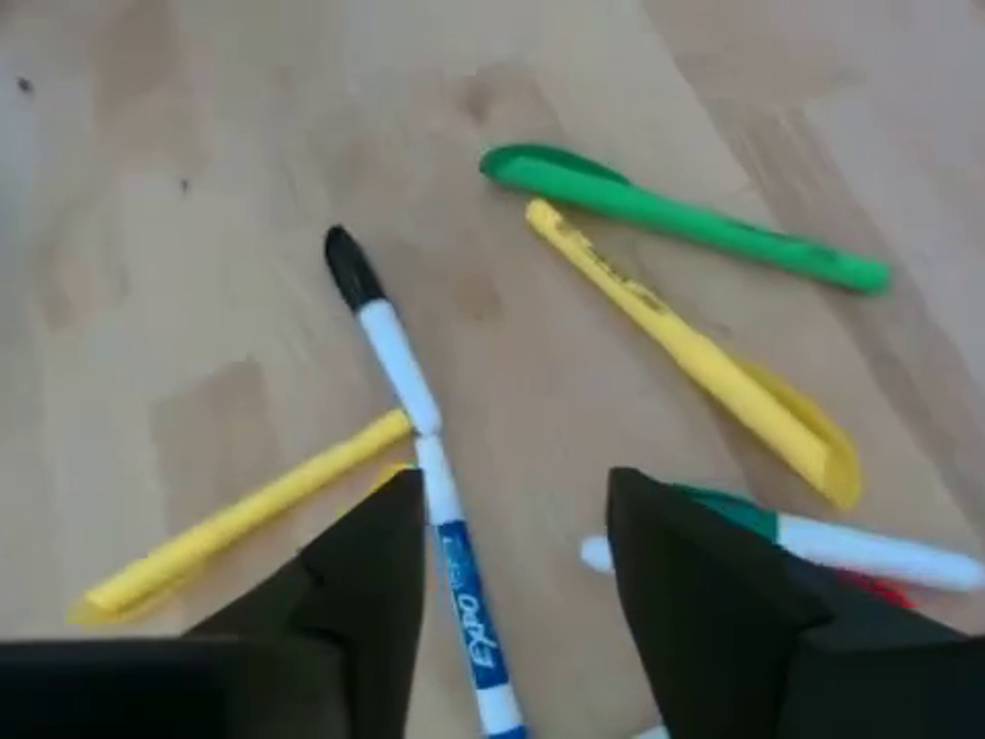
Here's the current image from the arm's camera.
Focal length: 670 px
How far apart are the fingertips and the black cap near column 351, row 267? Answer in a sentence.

From the fingertips, the distance to the black cap near column 351, row 267 comes to 148 mm.

